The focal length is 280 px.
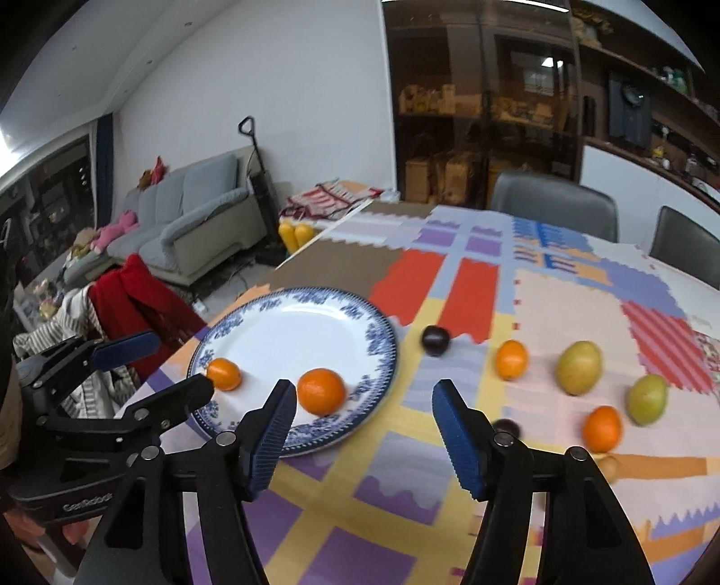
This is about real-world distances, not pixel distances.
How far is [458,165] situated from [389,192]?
0.37 m

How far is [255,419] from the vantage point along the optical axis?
8.4 centimetres

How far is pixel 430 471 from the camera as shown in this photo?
6.85 inches

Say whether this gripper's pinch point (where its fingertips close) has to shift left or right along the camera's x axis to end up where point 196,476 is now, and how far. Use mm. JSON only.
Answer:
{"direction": "left", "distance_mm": 46}

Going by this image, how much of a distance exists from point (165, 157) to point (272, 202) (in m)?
1.93

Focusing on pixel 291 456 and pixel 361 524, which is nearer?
pixel 361 524

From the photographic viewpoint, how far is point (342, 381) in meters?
0.21

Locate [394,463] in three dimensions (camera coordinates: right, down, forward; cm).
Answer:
(2.2, 11.3, 18.3)

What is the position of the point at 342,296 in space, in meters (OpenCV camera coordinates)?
(-0.026, -0.017, 0.329)

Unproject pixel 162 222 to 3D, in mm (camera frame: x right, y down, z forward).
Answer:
(-2121, -923, 2240)

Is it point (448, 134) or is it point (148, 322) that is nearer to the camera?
point (148, 322)

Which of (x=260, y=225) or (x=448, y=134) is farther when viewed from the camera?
(x=260, y=225)

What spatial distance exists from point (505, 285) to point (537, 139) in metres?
1.09

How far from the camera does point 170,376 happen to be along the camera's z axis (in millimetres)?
253

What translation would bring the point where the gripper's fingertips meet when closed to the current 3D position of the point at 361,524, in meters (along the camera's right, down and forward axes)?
(-0.003, 0.108, 0.018)

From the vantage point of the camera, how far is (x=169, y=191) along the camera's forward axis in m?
2.12

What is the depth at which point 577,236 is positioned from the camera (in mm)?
475

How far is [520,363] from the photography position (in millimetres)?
214

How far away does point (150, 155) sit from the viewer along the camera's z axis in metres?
2.27

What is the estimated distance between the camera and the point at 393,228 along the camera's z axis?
1.702 ft

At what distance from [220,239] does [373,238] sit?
64.90 inches

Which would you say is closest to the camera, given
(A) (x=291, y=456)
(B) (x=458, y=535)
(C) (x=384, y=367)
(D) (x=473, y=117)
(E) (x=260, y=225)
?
(B) (x=458, y=535)

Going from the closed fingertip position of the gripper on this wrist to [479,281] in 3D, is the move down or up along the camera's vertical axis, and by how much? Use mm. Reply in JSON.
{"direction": "up", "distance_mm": 75}

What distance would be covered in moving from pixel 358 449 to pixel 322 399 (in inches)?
1.90

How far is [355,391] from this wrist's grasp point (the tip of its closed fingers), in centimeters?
10.3

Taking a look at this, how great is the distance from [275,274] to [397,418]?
29.2 centimetres

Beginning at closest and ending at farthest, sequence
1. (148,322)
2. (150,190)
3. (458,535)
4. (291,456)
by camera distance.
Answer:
(458,535) < (291,456) < (148,322) < (150,190)
